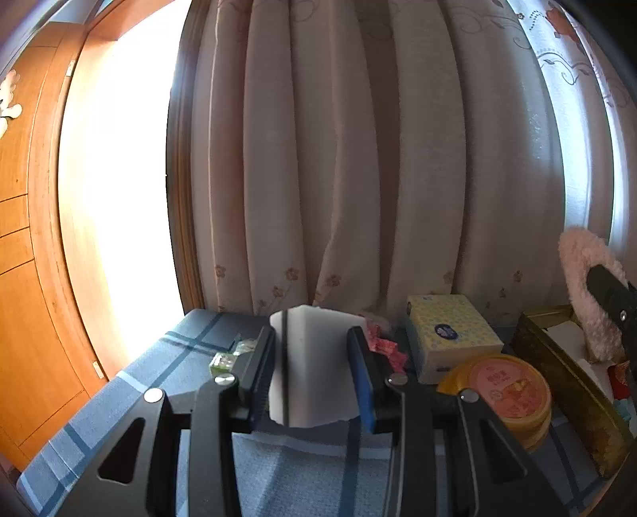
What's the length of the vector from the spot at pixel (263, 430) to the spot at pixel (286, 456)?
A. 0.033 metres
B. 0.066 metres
A. 0.033 metres

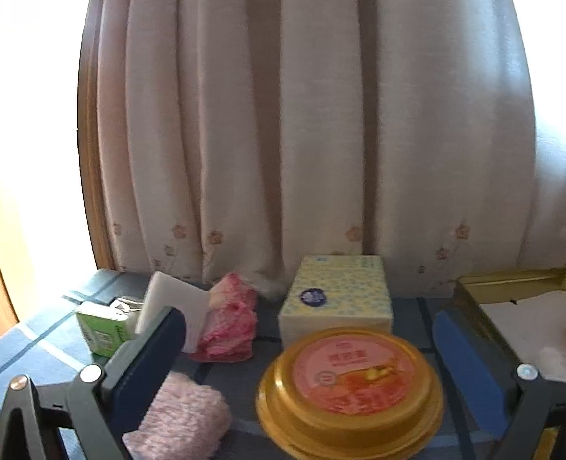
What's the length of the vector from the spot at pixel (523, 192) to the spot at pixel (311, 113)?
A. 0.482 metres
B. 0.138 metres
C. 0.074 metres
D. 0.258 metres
D. 0.258 metres

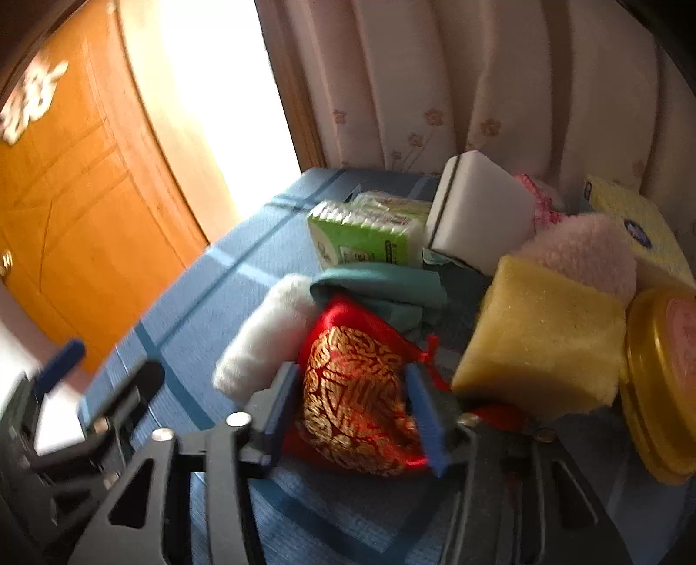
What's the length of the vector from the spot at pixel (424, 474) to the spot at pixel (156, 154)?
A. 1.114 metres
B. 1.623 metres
A. 1.114 metres

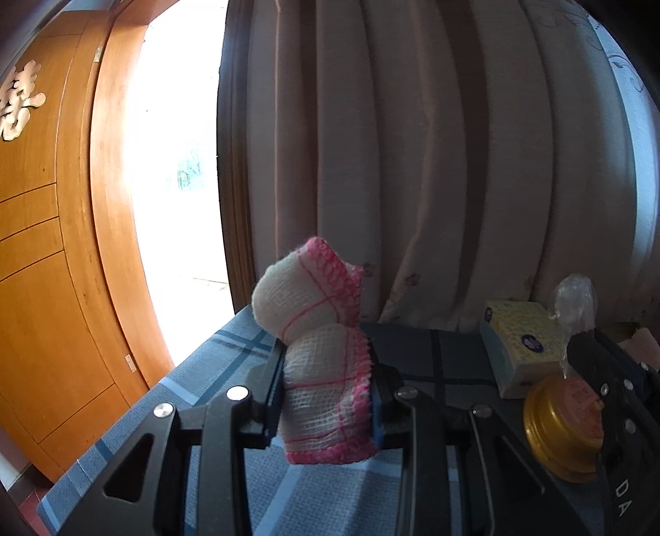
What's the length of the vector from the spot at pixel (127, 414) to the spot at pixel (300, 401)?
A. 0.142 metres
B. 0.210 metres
B. 0.210 metres

